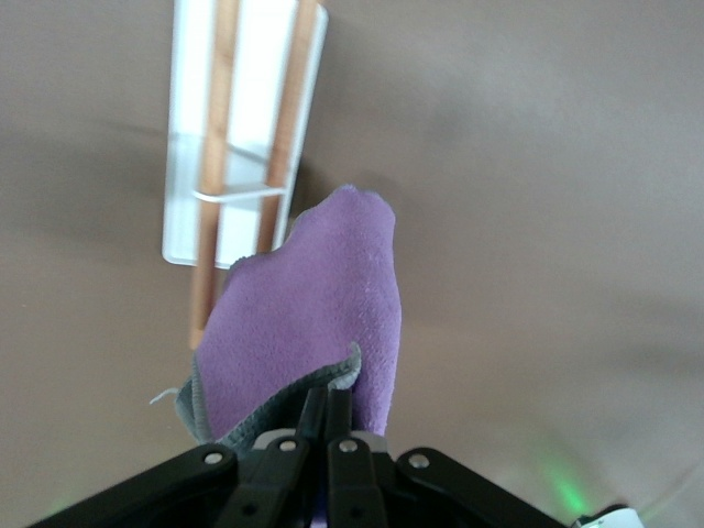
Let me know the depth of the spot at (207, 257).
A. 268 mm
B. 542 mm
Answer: A. 268 mm
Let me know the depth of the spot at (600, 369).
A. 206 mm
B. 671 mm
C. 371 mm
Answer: B. 671 mm
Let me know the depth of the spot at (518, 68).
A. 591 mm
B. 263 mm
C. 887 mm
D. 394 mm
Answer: D. 394 mm
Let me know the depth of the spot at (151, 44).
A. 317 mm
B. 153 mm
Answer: A. 317 mm
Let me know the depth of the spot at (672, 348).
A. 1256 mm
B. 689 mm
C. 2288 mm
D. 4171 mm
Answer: B. 689 mm
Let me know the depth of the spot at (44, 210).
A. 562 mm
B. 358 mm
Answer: B. 358 mm
